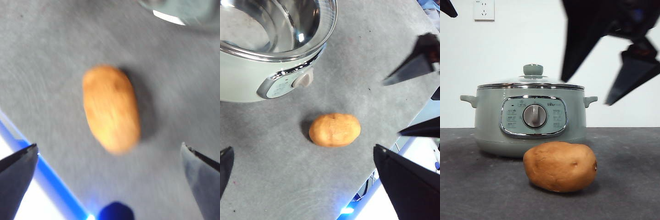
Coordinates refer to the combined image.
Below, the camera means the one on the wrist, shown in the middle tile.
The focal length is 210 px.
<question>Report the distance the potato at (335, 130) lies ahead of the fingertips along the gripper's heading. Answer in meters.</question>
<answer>About 0.200 m.</answer>
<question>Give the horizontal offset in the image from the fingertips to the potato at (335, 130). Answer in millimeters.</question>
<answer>Right 52 mm.</answer>
